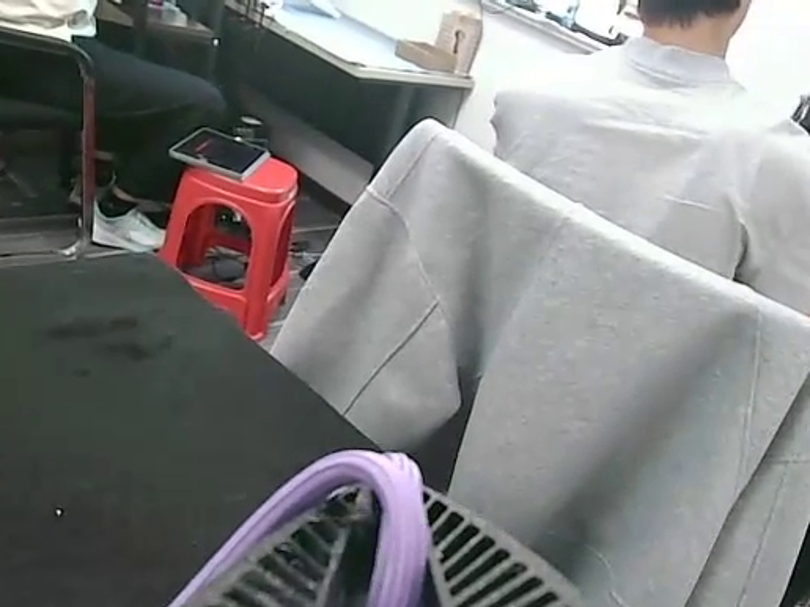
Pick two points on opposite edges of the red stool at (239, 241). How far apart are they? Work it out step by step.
Physical size: about 28.1 cm
Edge pixels: (170, 221), (286, 255)
Size in the image = sqrt((286 - 170)^2 + (255 - 221)^2) = 121 px
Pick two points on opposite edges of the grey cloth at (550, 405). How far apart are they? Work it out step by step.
Physical size: about 58.4 cm
Edge pixels: (309, 280), (803, 536)
Size in the image = sqrt((803 - 309)^2 + (536 - 280)^2) = 556 px
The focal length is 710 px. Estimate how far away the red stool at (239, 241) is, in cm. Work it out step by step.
Depth = focal length * physical size / size in the image = 710 * 28.1 / 121 = 164.9 cm
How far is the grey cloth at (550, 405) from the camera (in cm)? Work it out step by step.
Depth = focal length * physical size / size in the image = 710 * 58.4 / 556 = 74.6 cm
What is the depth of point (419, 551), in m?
0.113
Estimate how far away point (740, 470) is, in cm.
63.9
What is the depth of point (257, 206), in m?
1.674
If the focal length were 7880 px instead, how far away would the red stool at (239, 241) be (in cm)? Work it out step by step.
Depth = focal length * physical size / size in the image = 7880 * 28.1 / 121 = 1830.0 cm
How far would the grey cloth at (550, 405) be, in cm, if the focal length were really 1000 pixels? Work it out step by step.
Depth = focal length * physical size / size in the image = 1000 * 58.4 / 556 = 105.0 cm
